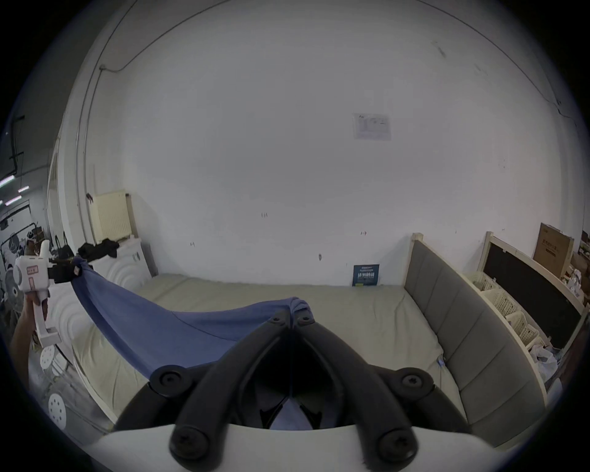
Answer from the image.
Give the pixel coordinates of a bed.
(352, 306)

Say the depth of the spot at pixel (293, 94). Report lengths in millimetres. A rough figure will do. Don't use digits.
eight hundred eight millimetres

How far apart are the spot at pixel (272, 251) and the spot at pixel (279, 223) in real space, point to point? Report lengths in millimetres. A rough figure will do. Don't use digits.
one hundred ninety-seven millimetres

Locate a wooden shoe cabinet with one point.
no wooden shoe cabinet visible

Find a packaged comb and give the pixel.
not found

